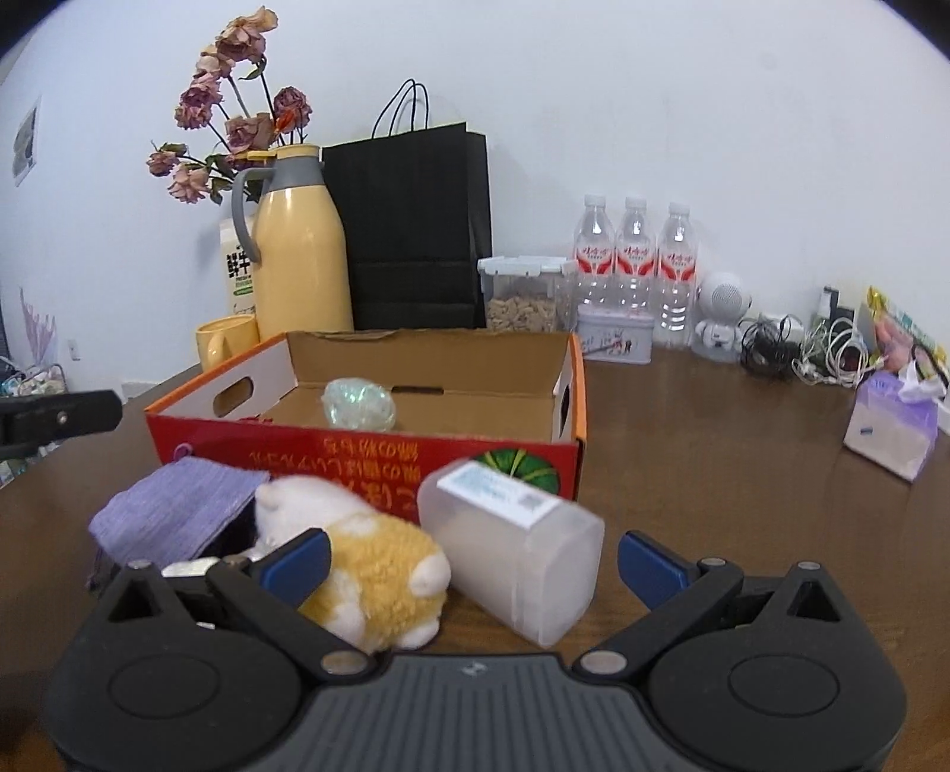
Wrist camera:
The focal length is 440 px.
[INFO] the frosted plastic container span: 3.7 in
